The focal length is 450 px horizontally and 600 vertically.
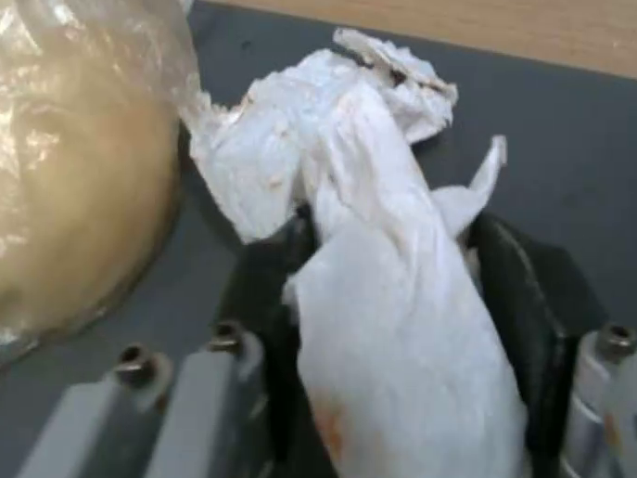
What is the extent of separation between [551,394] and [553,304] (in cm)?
1.3

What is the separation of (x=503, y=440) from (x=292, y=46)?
5.93 inches

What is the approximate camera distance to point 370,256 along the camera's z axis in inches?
4.10

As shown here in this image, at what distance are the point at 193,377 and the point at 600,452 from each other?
0.074 meters

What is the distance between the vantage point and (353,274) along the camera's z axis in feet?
0.341

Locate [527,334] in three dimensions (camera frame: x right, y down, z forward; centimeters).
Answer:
(4.5, 1.5, 9.4)

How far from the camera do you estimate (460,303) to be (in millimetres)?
101

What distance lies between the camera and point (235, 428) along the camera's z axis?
7.7cm

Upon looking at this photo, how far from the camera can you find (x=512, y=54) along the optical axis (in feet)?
0.637

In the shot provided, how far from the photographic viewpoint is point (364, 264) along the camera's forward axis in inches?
4.09

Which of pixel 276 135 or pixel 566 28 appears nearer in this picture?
pixel 276 135

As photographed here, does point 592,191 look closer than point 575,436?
No

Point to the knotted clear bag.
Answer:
[17, 188]

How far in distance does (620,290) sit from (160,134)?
14.1cm

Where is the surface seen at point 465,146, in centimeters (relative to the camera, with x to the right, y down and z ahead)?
(5.3, -2.5, 15.8)

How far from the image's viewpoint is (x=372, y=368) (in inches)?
3.75

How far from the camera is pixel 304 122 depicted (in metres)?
0.141

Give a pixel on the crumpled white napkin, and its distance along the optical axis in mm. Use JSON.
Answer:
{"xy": [378, 282], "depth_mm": 102}
